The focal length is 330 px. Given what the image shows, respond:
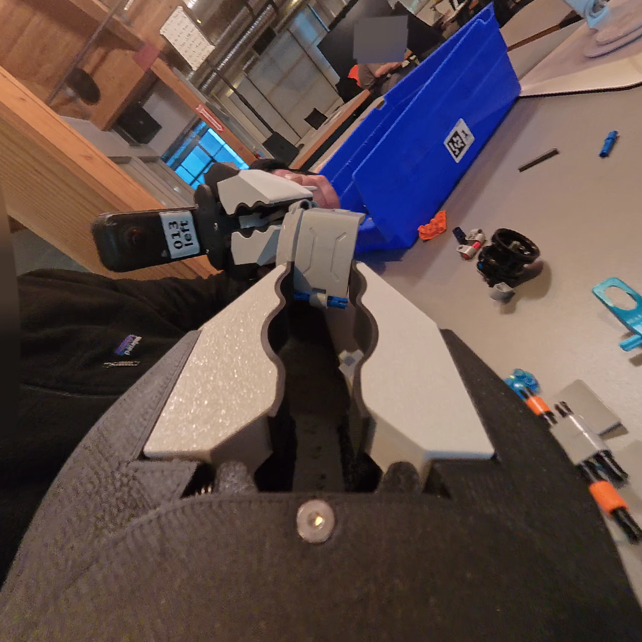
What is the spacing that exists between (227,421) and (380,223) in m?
0.29

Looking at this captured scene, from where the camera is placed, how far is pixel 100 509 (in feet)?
0.18

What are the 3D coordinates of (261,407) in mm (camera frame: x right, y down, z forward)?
(-13, 18, 73)

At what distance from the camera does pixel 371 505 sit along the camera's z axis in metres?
0.05

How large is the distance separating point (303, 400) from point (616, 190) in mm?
266

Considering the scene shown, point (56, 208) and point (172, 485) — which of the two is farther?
point (56, 208)

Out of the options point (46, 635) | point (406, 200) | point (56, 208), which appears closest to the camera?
point (46, 635)

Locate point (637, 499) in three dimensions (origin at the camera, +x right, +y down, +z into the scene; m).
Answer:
(0.111, 0.062, 0.120)

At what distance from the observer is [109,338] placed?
322mm

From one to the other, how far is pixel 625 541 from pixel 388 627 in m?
0.13

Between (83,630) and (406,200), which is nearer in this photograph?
(83,630)

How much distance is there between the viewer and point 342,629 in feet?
0.14

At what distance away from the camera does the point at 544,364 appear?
17.4cm

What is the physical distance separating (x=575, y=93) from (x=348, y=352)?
342 millimetres

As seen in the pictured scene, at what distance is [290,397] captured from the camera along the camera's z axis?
0.974 feet

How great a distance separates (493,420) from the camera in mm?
71

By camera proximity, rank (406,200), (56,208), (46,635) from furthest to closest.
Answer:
(56,208)
(406,200)
(46,635)

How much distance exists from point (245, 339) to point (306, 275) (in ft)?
0.18

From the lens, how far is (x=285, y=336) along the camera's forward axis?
0.11 m

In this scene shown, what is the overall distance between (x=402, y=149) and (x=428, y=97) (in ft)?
0.21

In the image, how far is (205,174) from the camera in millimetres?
255

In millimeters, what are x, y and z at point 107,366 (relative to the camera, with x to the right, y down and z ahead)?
(-193, 39, 299)
